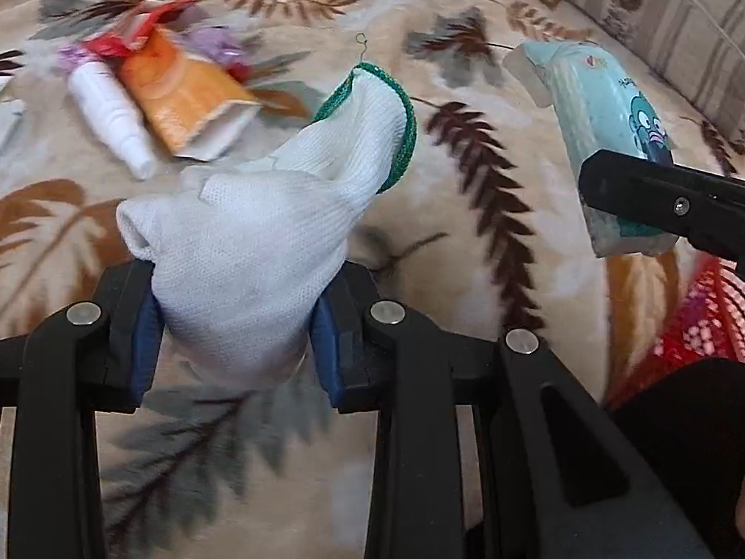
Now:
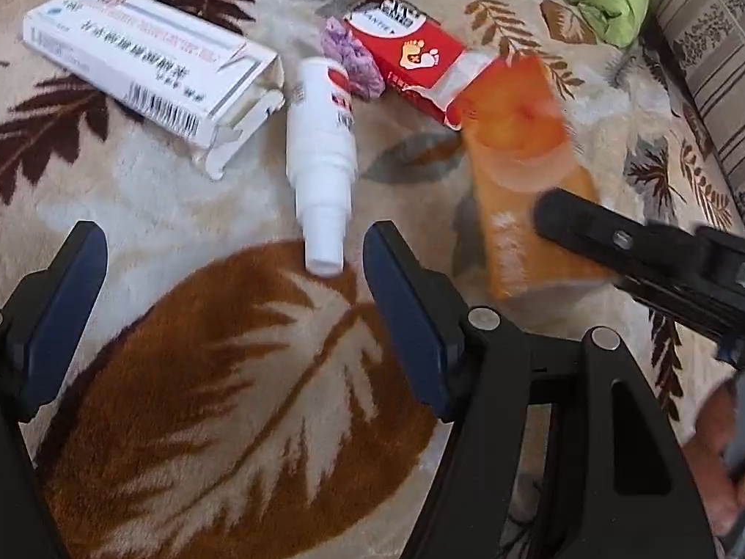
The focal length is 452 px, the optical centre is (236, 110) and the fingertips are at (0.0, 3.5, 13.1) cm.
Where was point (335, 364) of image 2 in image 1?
[66, 244]
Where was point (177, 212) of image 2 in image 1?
out of view
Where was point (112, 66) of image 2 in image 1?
out of view
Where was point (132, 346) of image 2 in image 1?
out of view
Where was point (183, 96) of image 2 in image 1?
out of view
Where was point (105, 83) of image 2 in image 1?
out of view
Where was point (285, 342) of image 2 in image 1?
[31, 238]
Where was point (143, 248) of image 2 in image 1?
out of view
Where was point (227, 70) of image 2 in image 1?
out of view
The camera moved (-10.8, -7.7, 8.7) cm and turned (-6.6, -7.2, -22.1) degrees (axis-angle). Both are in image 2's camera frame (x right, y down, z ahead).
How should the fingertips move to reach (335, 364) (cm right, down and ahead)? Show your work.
Same point in image 1: (66, 244)
Lens distortion: too large to triangulate
Depth: about 13.7 cm
Right of the camera: about 3.4 cm
Down from the camera: about 8.9 cm
Offset = (right, down, depth) - fingertips = (3.4, 8.9, 13.7) - (0.0, 3.5, 13.1) = (3.4, 5.4, 0.6) cm
Between the fingers? no
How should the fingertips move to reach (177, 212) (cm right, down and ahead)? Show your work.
Same point in image 1: out of view, so can't triangulate
Depth: about 16.5 cm
Right of the camera = (x - centre x) * depth / focal length = (177 - 236) * 16.5 / 452 = -2.2 cm
Down from the camera = (y - centre y) * depth / focal length = (212 - 110) * 16.5 / 452 = 3.7 cm
Offset = (right, down, depth) - fingertips = (-2.2, 3.7, 16.5) - (0.0, 3.5, 13.1) = (-2.2, 0.2, 3.4) cm
Between the fingers? no
